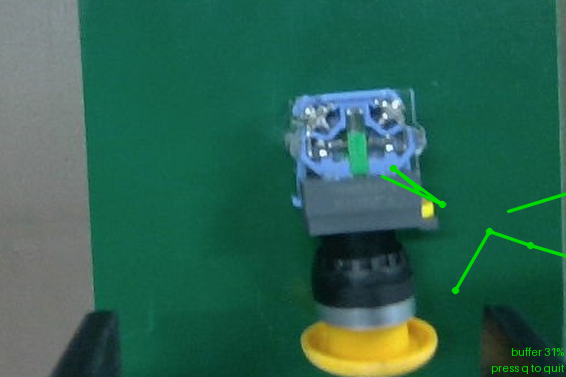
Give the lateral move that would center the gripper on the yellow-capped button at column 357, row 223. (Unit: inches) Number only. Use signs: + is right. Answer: 0.7
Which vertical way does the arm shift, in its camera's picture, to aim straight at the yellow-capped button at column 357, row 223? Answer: up
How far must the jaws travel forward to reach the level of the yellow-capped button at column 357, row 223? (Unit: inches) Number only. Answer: 0.3
